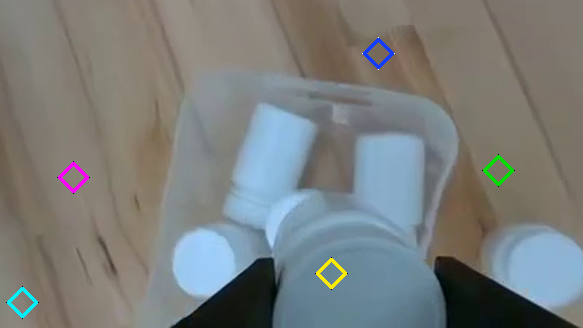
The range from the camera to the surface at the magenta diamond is 0.352m.
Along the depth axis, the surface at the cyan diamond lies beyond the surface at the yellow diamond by 0.260m.
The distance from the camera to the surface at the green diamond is 0.285m.
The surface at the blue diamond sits 0.309m from the camera.
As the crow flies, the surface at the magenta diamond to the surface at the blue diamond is 0.233m.
